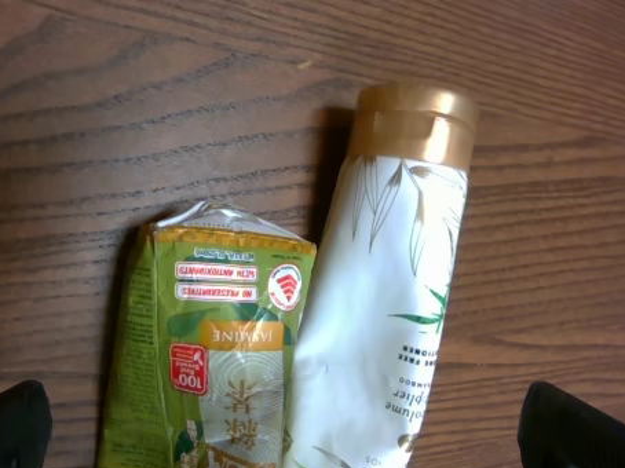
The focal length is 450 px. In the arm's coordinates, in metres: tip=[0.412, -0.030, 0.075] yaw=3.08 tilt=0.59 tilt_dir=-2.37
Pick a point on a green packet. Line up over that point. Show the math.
Green packet: at (222, 266)
Where the gripper would land: (219, 360)
Offset right in the picture ≈ 0.001 m
Offset up in the picture ≈ 0.027 m
Picture right, in the arm's axes = (cos(yaw), sin(yaw)) = (cos(3.08), sin(3.08)) = (-0.998, 0.062)
Picture up, in the arm's axes = (-sin(yaw), cos(yaw)) = (-0.062, -0.998)
Move = offset right × picture right + offset up × picture up = 0.001 × (-0.998, 0.062) + 0.027 × (-0.062, -0.998) = (-0.003, -0.027) m
New position = tip + move = (0.412, -0.030) + (-0.003, -0.027) = (0.409, -0.057) m
Distance to move = √((-0.003)² + (-0.027)²) = 0.027 m
Already lined up (within 0.02 m)? 0.027 ≥ 0.02, so no
